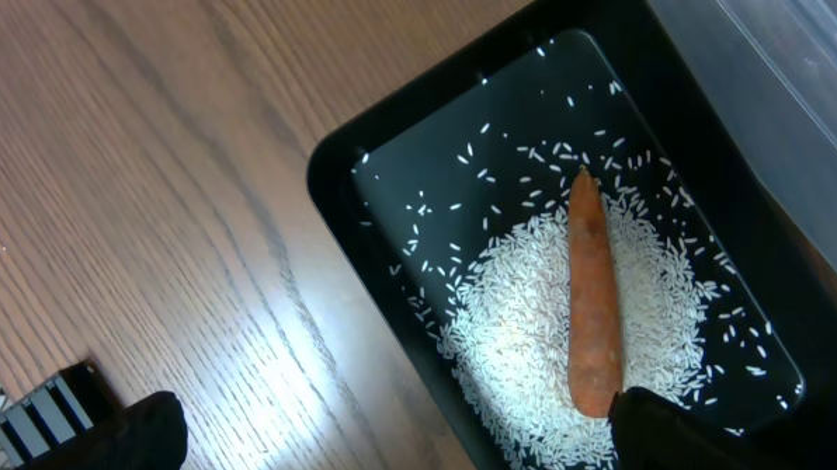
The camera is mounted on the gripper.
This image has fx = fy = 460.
Along the approach direction, how far is the carrot stick past the fingertips (cm)? Answer in JSON. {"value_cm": 12.9}
what's the side-to-side gap from the fingers to the carrot stick
Report lengths in cm. Answer in JSON. Positive means right. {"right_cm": 10.2}
